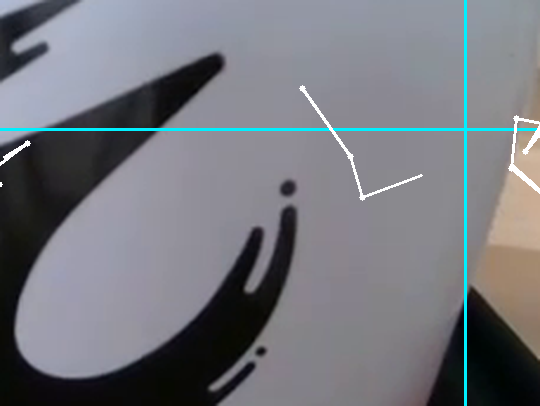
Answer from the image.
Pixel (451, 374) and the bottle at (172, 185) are 0.047 metres apart.
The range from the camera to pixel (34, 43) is 0.059 metres.
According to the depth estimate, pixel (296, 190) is 0.066 metres from the camera.
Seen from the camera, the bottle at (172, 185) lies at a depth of 0.063 metres.
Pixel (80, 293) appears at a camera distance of 0.066 metres.
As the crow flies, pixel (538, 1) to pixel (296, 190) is 0.028 metres.
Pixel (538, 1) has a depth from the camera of 0.075 metres.
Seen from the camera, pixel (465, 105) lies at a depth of 0.071 metres.
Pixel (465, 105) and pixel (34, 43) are 0.036 metres apart.
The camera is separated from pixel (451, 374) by 0.094 metres.
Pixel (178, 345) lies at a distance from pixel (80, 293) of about 0.010 metres.
